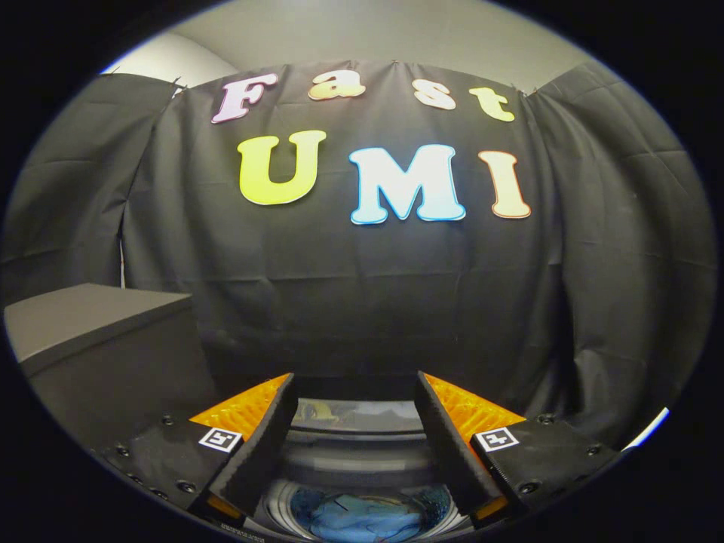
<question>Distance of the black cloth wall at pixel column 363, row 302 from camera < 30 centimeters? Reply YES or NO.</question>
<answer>NO.</answer>
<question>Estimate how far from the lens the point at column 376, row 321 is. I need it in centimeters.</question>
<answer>74.1 centimeters.</answer>
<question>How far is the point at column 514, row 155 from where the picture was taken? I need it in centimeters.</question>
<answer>70.1 centimeters.</answer>
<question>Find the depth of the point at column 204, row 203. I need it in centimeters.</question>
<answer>69.7 centimeters.</answer>
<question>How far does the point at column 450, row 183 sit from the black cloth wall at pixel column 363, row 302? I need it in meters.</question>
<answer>0.509 meters.</answer>
